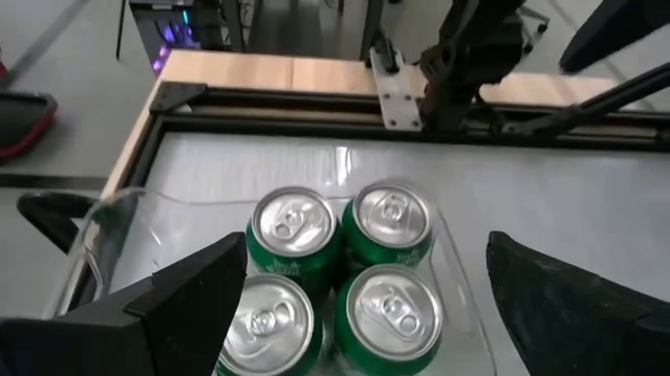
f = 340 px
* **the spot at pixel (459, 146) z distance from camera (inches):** 18.6
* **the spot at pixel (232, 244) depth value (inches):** 3.7
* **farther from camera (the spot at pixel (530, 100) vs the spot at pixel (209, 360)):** spot at pixel (530, 100)
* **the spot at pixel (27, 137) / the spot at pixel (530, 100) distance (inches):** 73.8
